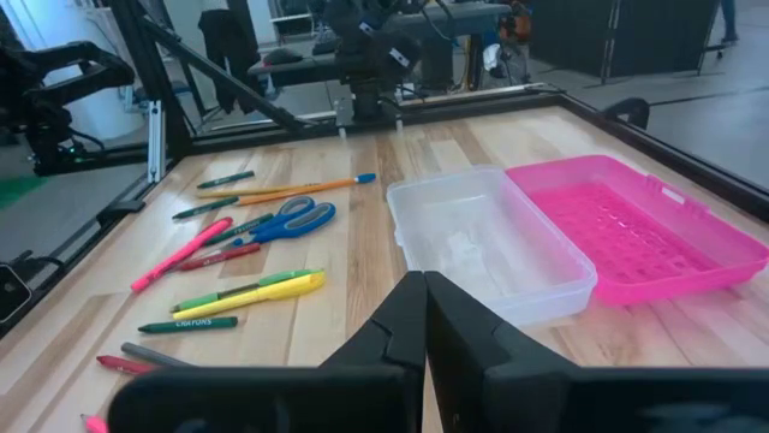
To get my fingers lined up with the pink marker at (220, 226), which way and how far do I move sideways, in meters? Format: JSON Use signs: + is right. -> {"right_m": -0.202}
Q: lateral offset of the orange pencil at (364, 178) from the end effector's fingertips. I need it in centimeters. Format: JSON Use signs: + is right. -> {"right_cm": -4.0}
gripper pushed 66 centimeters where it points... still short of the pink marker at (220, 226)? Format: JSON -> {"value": false}
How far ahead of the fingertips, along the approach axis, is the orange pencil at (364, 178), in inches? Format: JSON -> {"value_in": 17.2}
